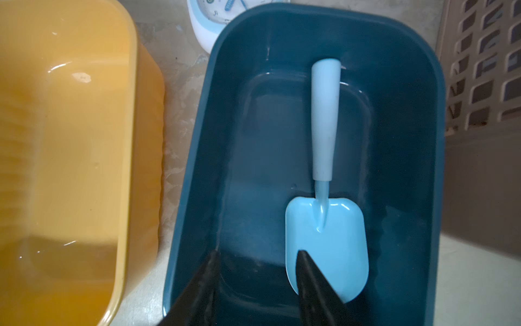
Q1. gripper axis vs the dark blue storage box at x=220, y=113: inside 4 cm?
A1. No

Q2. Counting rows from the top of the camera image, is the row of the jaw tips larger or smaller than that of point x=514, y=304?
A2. Smaller

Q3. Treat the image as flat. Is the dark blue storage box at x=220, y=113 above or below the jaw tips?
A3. Above

